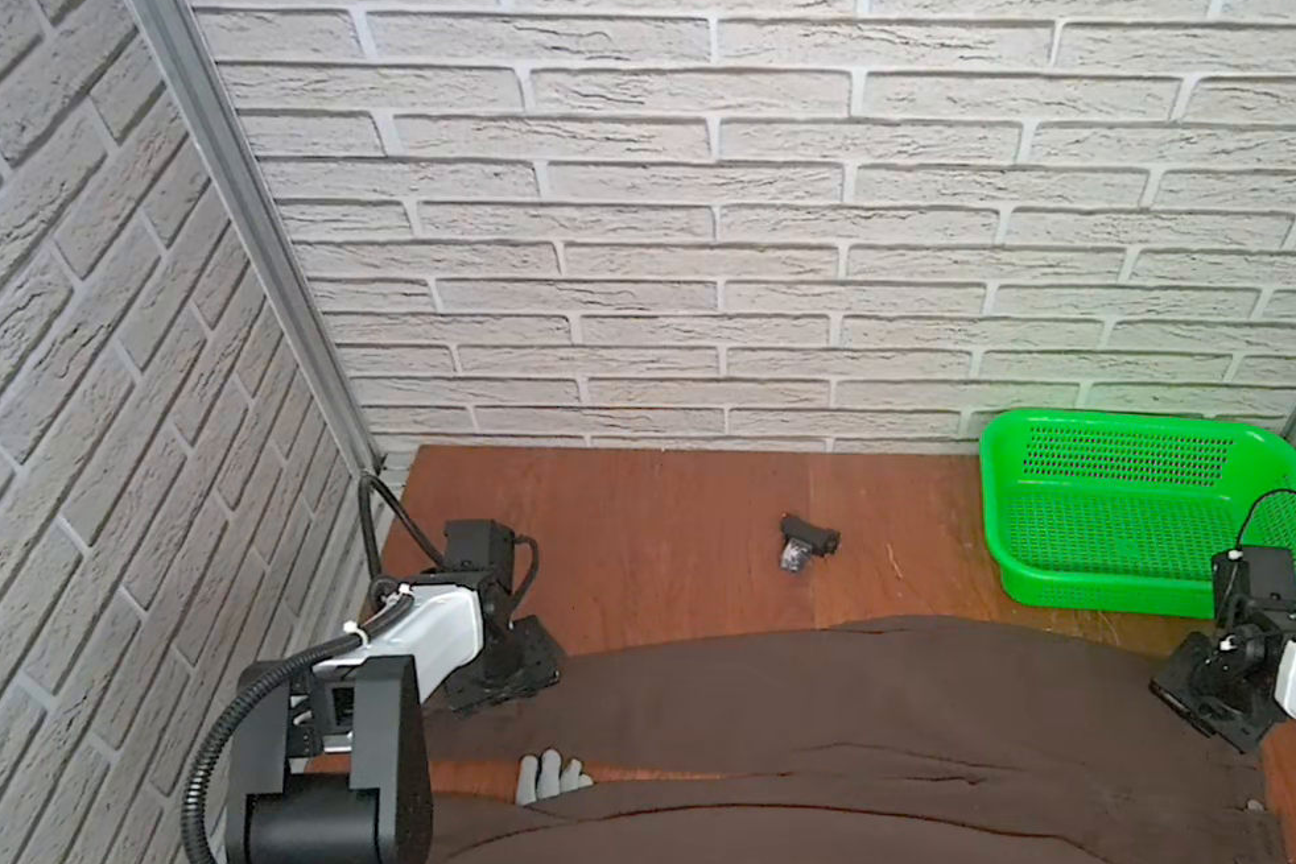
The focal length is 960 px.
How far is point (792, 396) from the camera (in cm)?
120.9
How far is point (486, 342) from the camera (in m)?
1.141
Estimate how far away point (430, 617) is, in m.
0.660
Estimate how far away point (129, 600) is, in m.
0.813
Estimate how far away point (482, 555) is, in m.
0.820
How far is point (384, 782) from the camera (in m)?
0.520
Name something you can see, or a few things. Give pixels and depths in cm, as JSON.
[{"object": "small black clamp part", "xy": [800, 541], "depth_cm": 114.1}]
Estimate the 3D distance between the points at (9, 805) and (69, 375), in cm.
32.3
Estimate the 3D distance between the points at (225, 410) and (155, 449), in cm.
12.0
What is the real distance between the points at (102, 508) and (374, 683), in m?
0.424
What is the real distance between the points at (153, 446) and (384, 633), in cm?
41.4
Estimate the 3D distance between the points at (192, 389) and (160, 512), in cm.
12.8
